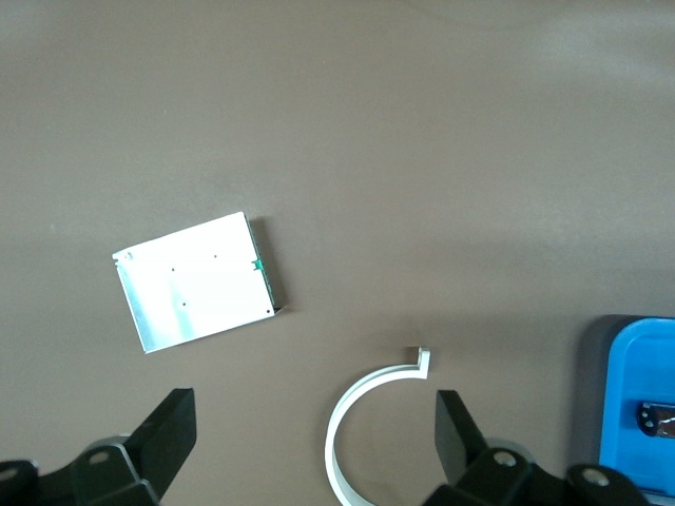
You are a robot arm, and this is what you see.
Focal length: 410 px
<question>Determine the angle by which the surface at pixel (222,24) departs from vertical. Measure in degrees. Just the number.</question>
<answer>90</answer>
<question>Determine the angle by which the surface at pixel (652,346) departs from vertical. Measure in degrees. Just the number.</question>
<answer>89</answer>
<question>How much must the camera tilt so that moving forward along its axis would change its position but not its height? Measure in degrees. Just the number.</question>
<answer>86</answer>
